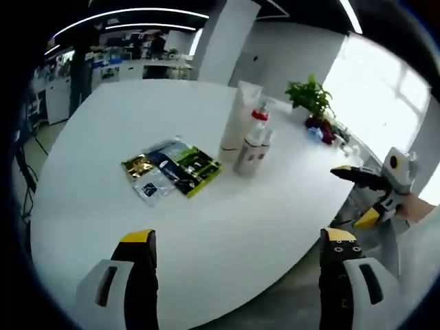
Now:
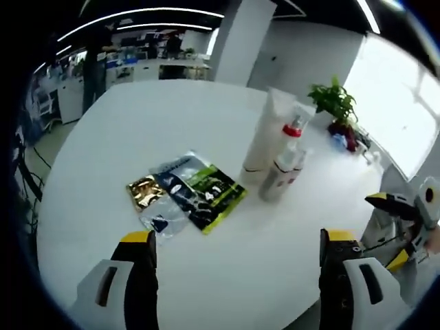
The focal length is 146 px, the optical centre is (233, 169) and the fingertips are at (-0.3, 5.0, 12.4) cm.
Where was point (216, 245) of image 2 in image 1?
[198, 206]
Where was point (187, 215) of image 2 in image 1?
[173, 183]
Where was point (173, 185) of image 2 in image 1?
[161, 161]
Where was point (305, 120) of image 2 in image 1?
[272, 107]
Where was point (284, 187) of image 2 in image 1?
[256, 162]
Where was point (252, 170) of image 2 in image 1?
[228, 148]
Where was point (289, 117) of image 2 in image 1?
[256, 104]
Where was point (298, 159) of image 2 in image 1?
[264, 136]
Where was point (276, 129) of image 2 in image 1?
[246, 114]
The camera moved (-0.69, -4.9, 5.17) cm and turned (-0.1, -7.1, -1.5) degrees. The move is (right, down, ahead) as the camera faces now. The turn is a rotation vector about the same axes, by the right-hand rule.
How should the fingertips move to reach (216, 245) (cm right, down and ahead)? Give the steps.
Same point in image 1: (198, 206)
Lens distortion: too large to triangulate
Depth by eye ≈ 19.1 cm
Right of the camera ≈ -2.6 cm
Down from the camera ≈ 11.2 cm
Offset = (right, down, depth) - fingertips = (-2.6, 11.2, 19.1) - (-0.3, 5.0, 12.4) = (-2.3, 6.2, 6.7) cm
Would the fingertips close on that exact spot? no
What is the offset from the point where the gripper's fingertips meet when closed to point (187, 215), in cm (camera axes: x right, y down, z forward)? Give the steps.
Same point in image 1: (173, 183)
Lens distortion: too large to triangulate
Depth by eye ≈ 21.0 cm
Right of the camera ≈ -7.2 cm
Down from the camera ≈ 7.2 cm
Offset = (right, down, depth) - fingertips = (-7.2, 7.2, 21.0) - (-0.3, 5.0, 12.4) = (-6.9, 2.2, 8.6) cm
Would the fingertips close on that exact spot? no
